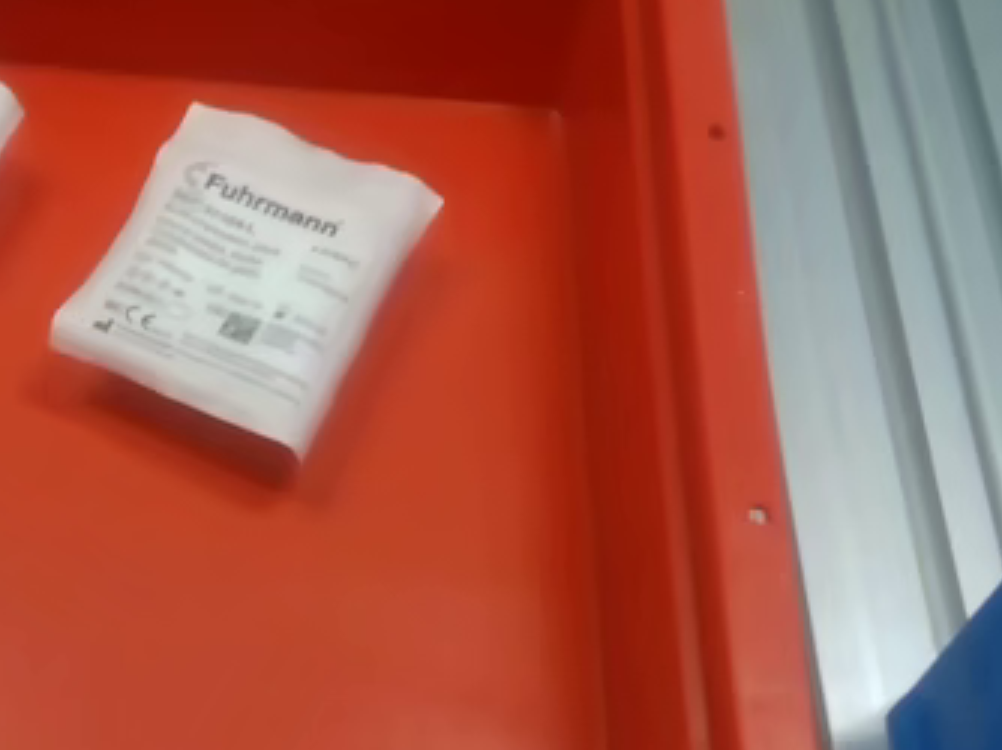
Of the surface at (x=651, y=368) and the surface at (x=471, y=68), the surface at (x=471, y=68) is lower.
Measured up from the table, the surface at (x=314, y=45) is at 2cm.
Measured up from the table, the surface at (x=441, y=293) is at 0cm.
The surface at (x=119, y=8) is 3cm above the table.
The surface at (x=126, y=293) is 3cm above the table.
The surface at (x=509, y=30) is 3cm above the table.
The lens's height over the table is 39cm.
